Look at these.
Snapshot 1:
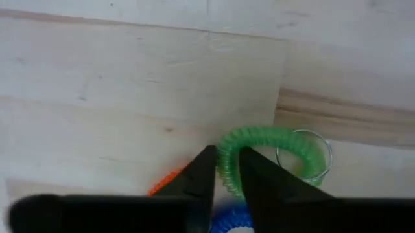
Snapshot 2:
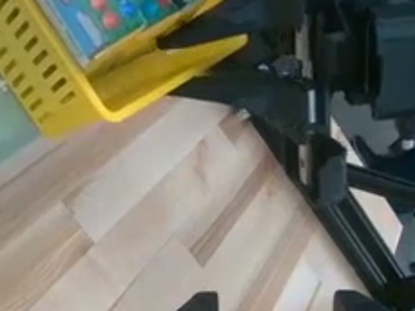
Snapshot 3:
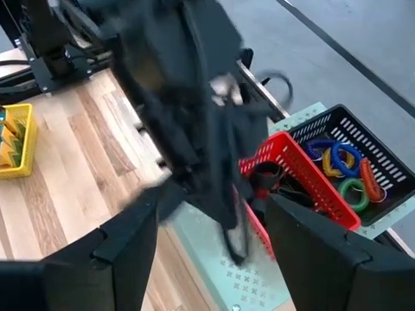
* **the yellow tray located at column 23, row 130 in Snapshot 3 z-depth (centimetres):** 53.5
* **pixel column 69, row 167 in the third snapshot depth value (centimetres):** 55.5
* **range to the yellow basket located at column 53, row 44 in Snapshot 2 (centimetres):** 25.8
